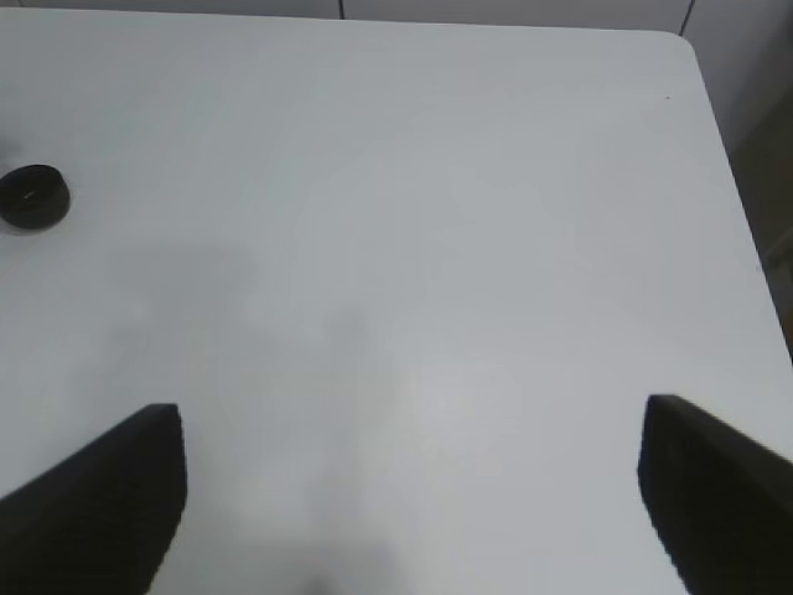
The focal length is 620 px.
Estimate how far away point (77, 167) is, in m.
0.551
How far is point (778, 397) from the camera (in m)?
0.448
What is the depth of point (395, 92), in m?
0.647
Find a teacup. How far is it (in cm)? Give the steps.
Pixel: (32, 198)
Edge pixels: (35, 165), (35, 231)
Apparent span = 231 - 165 = 66 px
Physical span ~ 5.8 cm
Distance = focal length * physical span / apparent span = 620 * 5.8 / 66 = 54.5 cm
